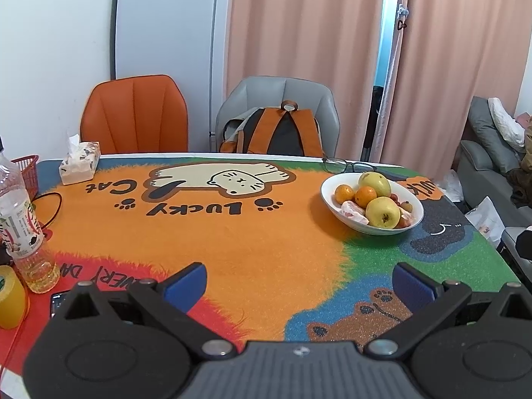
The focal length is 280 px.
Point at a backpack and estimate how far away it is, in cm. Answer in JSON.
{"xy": [262, 131], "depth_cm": 95.9}
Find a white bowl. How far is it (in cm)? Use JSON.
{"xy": [351, 179], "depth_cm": 60.3}
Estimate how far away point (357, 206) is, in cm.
52.6
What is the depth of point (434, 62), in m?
1.656
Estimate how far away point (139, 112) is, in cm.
103.4
